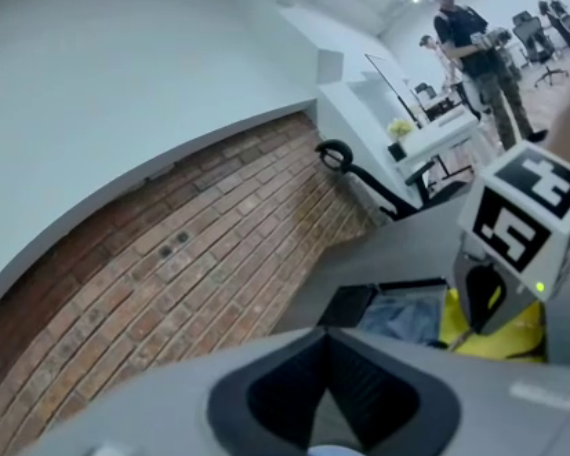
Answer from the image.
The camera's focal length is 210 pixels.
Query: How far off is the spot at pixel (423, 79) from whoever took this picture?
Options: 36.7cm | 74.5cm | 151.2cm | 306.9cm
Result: 306.9cm
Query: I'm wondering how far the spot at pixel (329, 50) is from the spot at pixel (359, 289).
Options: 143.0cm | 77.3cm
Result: 143.0cm
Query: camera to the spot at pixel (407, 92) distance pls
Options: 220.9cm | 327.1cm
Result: 220.9cm
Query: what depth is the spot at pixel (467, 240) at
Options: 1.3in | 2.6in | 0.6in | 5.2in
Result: 5.2in
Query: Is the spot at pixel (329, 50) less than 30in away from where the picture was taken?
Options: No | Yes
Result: No
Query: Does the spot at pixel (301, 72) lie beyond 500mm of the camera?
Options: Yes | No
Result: Yes
